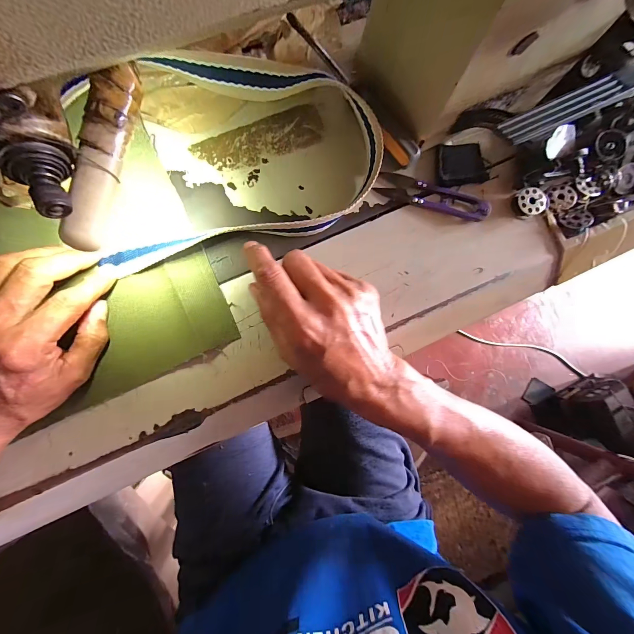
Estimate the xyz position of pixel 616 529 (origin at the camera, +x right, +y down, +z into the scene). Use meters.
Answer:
(0.229, 0.162, 0.228)

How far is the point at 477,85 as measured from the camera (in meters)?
0.207

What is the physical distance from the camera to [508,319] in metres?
1.070

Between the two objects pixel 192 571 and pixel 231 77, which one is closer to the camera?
pixel 231 77

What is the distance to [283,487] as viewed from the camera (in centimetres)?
39.6

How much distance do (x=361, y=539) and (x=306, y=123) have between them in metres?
0.398

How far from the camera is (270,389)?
272 millimetres

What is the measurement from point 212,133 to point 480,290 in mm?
276

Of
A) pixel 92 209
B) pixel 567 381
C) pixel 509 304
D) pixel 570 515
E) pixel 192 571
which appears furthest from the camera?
pixel 567 381

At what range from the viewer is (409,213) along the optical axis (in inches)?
10.44

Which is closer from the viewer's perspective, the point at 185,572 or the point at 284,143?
the point at 284,143

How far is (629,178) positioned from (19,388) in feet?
1.697

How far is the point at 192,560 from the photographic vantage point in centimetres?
33.4

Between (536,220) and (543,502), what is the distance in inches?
9.55

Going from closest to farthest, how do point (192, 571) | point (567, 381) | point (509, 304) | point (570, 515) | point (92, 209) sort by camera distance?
1. point (92, 209)
2. point (570, 515)
3. point (509, 304)
4. point (192, 571)
5. point (567, 381)

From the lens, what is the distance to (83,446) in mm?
235

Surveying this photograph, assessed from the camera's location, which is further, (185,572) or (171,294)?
(185,572)

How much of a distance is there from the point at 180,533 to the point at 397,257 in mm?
401

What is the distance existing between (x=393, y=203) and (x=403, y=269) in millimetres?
60

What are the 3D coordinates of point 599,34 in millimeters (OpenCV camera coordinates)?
(205, -205, 217)

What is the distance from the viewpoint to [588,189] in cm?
27.4

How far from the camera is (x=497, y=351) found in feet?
3.486

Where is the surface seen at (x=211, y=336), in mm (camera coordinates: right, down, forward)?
(-86, 16, 244)
